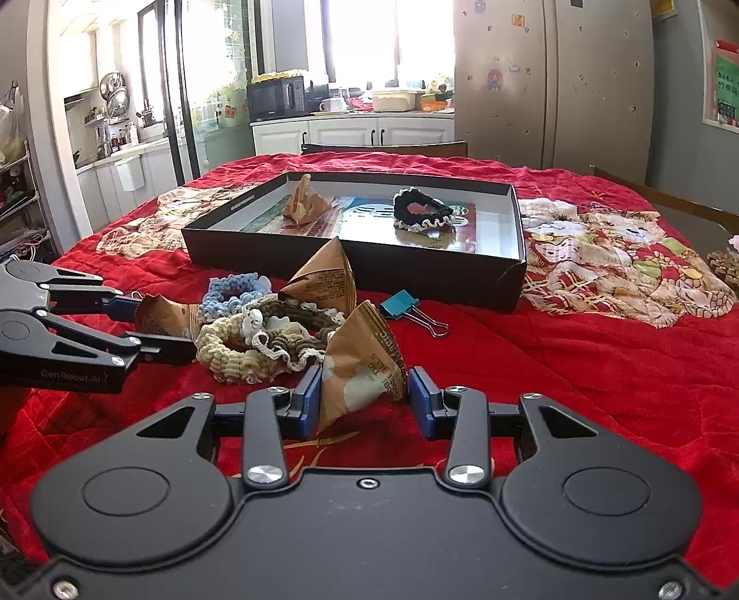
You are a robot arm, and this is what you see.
pixel <597, 340> camera distance - 0.20 meters
pixel <609, 161> depth - 1.13 meters
pixel <294, 126> ↔ pixel <95, 189> distance - 2.58 meters
